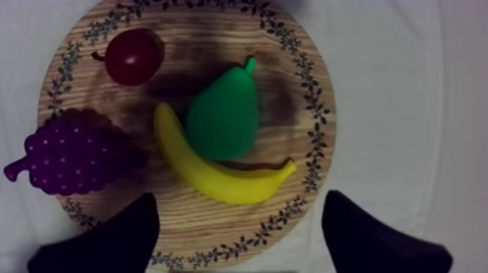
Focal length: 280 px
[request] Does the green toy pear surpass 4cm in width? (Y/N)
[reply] Y
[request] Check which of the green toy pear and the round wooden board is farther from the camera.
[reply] the round wooden board
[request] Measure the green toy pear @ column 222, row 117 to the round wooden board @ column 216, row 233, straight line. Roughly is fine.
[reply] 14cm
